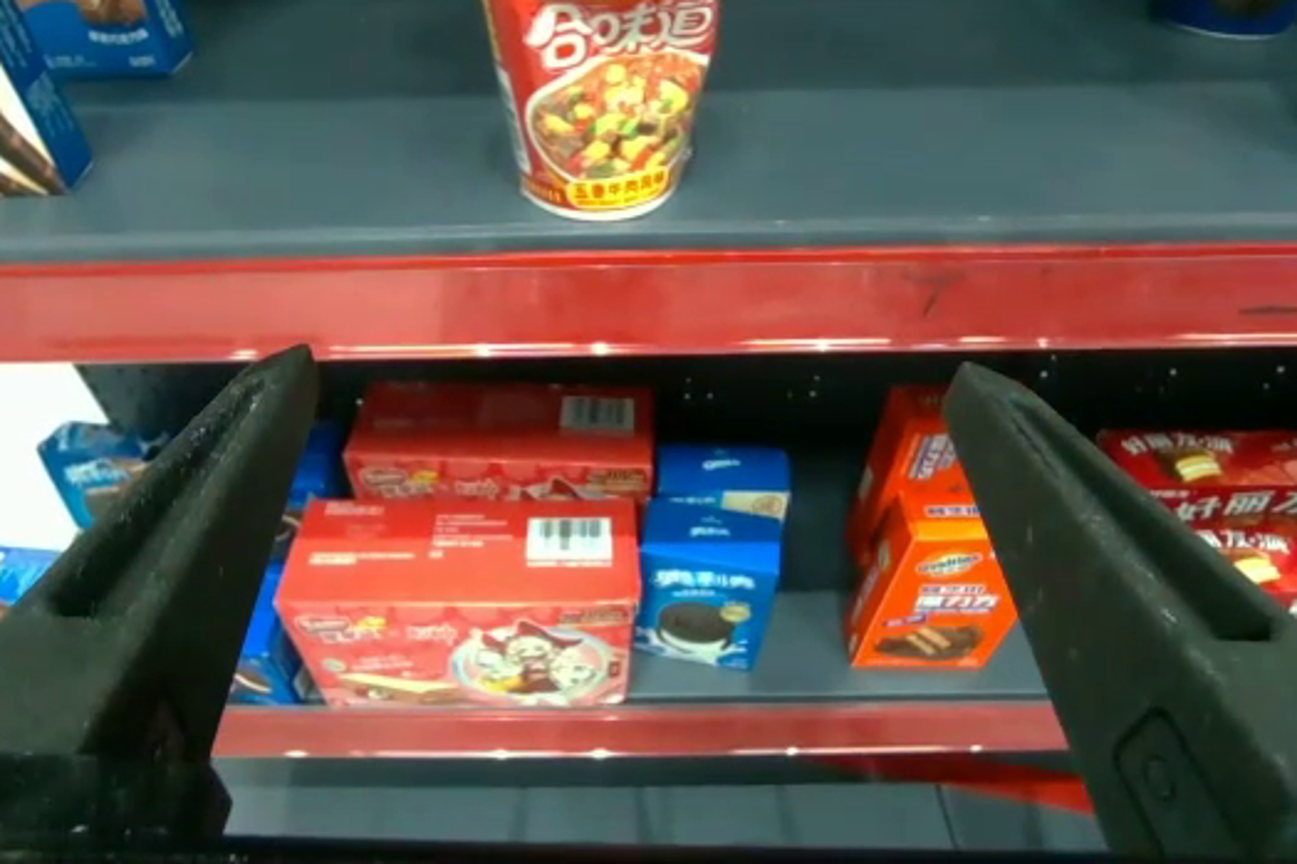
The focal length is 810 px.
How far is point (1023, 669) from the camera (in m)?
0.64
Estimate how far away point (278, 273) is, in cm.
31.6
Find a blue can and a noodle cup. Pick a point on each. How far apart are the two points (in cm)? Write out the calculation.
Blue can: at (1223, 11), depth ≈ 43.0 cm
Noodle cup: at (602, 35), depth ≈ 26.7 cm
Gap in the image plane ≈ 35.4 cm
Depth gap = 43.0 - 26.7 = 16.3 cm
Distance = √(gap in the image plane² + depth gap²) = √(35.4² + 16.3²) = 39.0 cm
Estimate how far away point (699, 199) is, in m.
0.33
